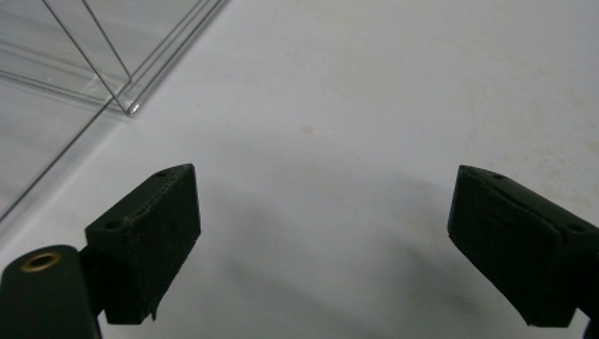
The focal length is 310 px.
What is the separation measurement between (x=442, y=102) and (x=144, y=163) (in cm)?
14.4

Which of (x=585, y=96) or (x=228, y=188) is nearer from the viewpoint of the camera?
(x=228, y=188)

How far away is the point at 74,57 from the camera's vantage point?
172 millimetres

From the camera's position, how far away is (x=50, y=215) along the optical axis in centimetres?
12.3

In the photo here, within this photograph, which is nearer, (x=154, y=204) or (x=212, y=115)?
(x=154, y=204)

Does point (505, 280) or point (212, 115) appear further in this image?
point (212, 115)

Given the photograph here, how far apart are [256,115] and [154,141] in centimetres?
4.8

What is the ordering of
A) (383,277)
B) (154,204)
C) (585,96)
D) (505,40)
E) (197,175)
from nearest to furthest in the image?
(154,204) → (383,277) → (197,175) → (585,96) → (505,40)

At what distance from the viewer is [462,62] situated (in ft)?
0.55

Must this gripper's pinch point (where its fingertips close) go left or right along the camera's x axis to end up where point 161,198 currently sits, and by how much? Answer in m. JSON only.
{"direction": "left", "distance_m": 0.041}

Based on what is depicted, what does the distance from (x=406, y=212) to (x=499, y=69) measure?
0.10 metres

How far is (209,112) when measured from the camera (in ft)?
0.49

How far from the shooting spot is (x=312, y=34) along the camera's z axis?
0.18 meters

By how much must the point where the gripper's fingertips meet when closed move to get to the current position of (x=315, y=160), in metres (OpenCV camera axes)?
(-0.001, -0.010, 0.023)

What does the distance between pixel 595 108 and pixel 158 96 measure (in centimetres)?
21.6

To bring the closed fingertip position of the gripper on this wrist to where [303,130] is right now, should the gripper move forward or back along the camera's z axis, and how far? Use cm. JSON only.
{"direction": "forward", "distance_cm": 3.1}

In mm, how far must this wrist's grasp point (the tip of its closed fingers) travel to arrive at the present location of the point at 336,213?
16

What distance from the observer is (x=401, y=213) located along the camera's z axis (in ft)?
0.40

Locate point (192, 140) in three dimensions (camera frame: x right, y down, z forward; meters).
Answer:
(-0.049, -0.013, 0.141)

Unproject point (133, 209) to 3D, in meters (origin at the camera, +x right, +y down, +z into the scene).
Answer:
(-0.036, 0.009, 0.066)

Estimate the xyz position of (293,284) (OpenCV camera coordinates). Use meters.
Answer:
(-0.002, 0.041, 0.109)

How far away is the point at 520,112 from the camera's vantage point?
148 mm

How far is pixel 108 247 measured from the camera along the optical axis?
0.196 ft

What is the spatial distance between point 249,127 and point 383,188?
67mm

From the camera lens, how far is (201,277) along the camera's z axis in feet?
0.36

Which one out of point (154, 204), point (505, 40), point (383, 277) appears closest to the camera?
point (154, 204)

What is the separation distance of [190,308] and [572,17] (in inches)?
10.20
